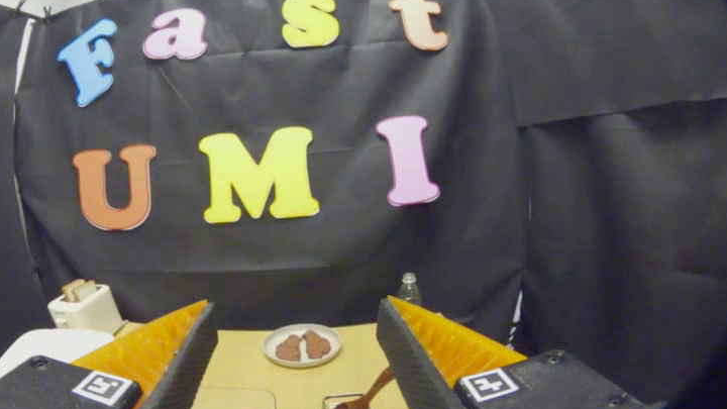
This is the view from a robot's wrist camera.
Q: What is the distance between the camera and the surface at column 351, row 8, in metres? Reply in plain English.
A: Around 0.997m.
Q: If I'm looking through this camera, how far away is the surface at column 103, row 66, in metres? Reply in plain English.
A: About 0.747m.
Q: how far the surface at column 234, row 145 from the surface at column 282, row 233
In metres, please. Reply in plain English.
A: They're about 0.336m apart.
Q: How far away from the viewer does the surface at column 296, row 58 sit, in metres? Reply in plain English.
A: I'd say 0.952m.
